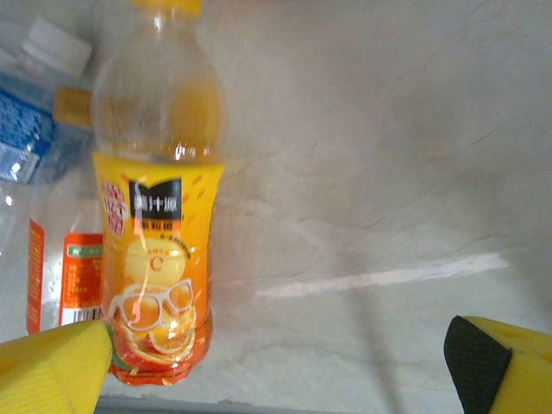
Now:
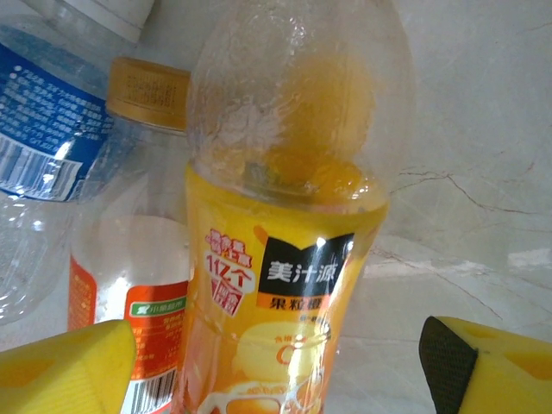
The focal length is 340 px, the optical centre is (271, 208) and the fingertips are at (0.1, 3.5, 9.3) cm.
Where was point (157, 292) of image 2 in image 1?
[86, 239]
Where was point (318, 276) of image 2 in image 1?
[165, 205]
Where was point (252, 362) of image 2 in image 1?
[135, 269]
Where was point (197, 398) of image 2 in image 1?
[107, 303]
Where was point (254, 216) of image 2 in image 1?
[121, 166]
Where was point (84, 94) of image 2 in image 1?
[39, 109]
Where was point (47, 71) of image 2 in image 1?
[15, 95]
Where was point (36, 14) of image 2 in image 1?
[12, 61]
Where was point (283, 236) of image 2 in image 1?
[138, 178]
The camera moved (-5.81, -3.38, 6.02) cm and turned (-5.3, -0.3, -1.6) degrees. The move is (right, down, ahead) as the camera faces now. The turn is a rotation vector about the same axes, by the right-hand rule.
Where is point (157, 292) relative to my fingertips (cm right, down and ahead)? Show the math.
Match in image 1: (86, 239)
Lens distortion: small
Without the rotation = (86, 239) rotated by (5.3, 0.3, 1.6) degrees = (89, 202)
Disparity in y = 202 - 292 = -90 px
Pixels from centre = 202 - 208 = -6 px
Depth = (focal length * move down - pixels from centre * move ahead) / disparity = (340 * (-3.38) - (-6) * 6.02) / (-90) = (-1149.2 - (-36.12)) / (-90) = -1113.08 / (-90) = 12.4 cm
Right of the camera = (x - centre x) * depth / focal length = (157 - 271) * 12.4 / 340 = -4.2 cm
Down from the camera = (y - centre y) * depth / focal length = (292 - 208) * 12.4 / 340 = 3.1 cm
Offset = (right, down, depth) - fingertips = (-4.2, 3.1, 12.4) - (0.1, 3.5, 9.3) = (-4.3, -0.4, 3.1) cm
Is that point where the fingertips would close? no
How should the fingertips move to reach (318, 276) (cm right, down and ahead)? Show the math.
Match in image 1: (165, 205)
Lens distortion: small
Without the rotation = (165, 205) rotated by (5.3, 0.3, 1.6) degrees = (167, 171)
Disparity in x = 167 - 318 = -151 px
Pixels from centre = 167 - 271 = -104 px
Depth = (focal length * move right - pixels from centre * move ahead) / disparity = (340 * (-5.81) - (-104) * 6.02) / (-151) = (-1975.4 - (-626.08)) / (-151) = -1349.32 / (-151) = 8.9 cm
Right of the camera = (x - centre x) * depth / focal length = (318 - 271) * 8.9 / 340 = 1.2 cm
Down from the camera = (y - centre y) * depth / focal length = (276 - 208) * 8.9 / 340 = 1.8 cm
Offset = (right, down, depth) - fingertips = (1.2, 1.8, 8.9) - (0.1, 3.5, 9.3) = (1.1, -1.7, -0.4) cm
Is that point where the fingertips would close? maybe
